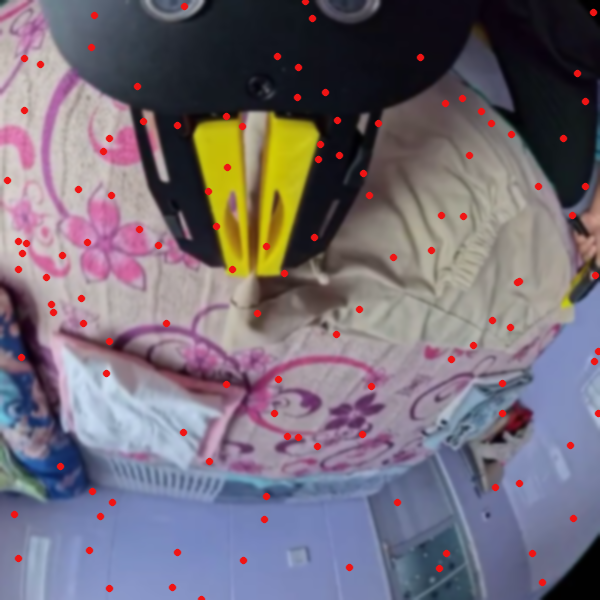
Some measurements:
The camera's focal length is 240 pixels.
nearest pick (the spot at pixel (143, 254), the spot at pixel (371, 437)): The spot at pixel (143, 254)
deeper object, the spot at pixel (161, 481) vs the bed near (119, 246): The spot at pixel (161, 481)
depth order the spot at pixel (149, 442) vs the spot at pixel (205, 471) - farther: The spot at pixel (205, 471)
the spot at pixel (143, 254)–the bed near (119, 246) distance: 2.8 cm
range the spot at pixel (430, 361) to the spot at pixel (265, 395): 30.2 cm
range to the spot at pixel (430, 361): 42.3 cm
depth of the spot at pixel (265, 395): 37.7 cm
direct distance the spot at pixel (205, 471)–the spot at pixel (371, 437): 47.5 cm
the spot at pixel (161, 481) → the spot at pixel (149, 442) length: 49.4 cm
